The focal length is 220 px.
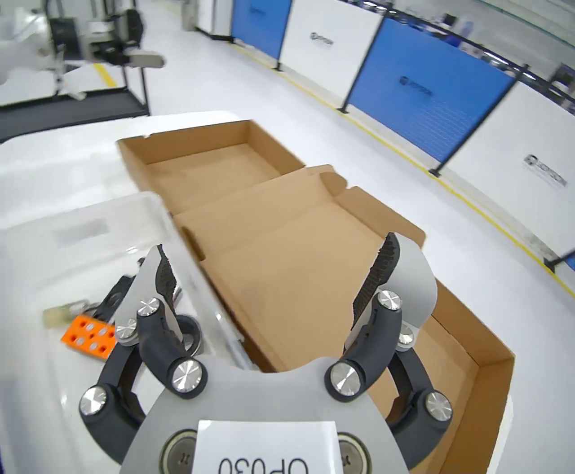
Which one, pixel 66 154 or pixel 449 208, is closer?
pixel 66 154

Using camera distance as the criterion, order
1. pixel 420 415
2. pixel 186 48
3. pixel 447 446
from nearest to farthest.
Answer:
pixel 420 415, pixel 447 446, pixel 186 48

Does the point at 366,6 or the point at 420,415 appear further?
the point at 366,6

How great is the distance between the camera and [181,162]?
49.5cm

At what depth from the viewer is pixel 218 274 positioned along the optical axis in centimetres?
30.1

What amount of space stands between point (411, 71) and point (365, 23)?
753 mm

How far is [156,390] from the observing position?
238 mm

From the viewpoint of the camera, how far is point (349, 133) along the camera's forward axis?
7.852 ft

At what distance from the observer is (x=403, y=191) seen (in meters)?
1.93

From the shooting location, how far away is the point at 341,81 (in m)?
2.63

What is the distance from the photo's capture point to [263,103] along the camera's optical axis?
2.41 meters

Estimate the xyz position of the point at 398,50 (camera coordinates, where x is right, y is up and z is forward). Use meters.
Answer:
(1.318, 1.920, 2.065)

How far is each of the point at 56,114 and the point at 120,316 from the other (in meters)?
1.62

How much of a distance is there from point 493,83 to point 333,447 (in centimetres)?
289.3

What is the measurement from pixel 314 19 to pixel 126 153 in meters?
3.42

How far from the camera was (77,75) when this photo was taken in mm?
2086

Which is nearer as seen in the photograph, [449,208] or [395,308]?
[395,308]

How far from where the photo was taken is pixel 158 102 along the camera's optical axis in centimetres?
201.3

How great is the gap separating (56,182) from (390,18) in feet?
10.27

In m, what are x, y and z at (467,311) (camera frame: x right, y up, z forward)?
(0.332, -0.127, 0.344)

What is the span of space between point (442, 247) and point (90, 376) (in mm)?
2035

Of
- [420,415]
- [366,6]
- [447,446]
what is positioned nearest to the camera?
[420,415]

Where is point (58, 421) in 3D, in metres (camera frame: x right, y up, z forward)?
(-0.225, -0.197, 0.215)
